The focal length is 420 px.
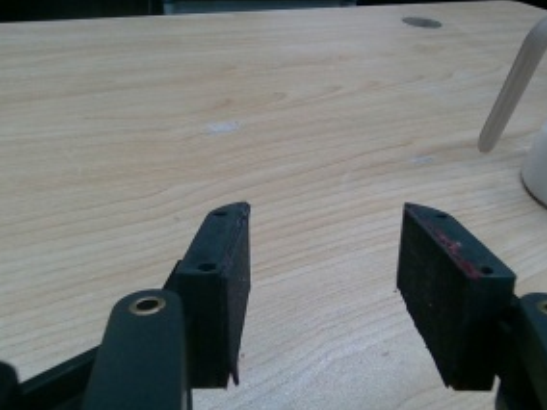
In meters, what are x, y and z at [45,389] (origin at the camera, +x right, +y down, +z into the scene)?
(-0.033, 0.027, 0.061)

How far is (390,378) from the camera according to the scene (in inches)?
5.45

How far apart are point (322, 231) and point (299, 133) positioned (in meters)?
0.095

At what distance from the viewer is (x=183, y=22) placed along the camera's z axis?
452 millimetres

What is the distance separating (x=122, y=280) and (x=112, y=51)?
276mm

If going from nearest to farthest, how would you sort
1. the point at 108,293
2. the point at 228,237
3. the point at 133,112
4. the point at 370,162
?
the point at 228,237, the point at 108,293, the point at 370,162, the point at 133,112

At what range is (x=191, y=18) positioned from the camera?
466 millimetres

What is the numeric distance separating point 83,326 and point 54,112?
0.180 metres

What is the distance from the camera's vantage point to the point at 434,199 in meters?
0.221

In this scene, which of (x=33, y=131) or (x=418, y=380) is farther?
(x=33, y=131)

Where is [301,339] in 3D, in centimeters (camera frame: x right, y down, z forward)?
(1.0, 4.9, 14.9)

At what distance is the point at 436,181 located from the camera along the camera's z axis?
0.769ft

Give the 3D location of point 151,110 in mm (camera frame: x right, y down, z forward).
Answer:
(-82, -63, 285)

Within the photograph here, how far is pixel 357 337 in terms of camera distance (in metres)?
0.151

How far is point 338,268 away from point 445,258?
102mm

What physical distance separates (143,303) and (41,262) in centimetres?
12.8

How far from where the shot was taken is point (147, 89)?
1.026ft

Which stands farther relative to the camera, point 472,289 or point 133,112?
point 133,112

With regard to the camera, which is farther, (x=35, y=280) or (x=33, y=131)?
(x=33, y=131)

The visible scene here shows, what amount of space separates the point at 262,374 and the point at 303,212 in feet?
0.292

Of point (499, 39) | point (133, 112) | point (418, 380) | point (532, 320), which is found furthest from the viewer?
point (499, 39)

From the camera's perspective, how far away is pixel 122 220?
19.6cm

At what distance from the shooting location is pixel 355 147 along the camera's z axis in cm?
26.0
